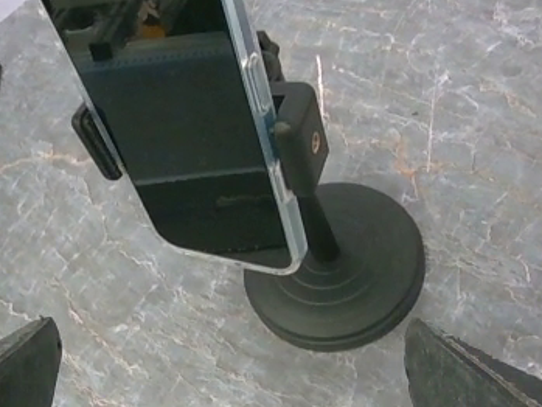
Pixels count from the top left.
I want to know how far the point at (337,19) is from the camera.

50.6 cm

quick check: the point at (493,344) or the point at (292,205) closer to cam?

the point at (292,205)

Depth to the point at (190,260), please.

41.9 cm

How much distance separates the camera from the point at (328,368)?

35.0 cm

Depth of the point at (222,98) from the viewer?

20.8 cm

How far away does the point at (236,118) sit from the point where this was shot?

21.3 cm

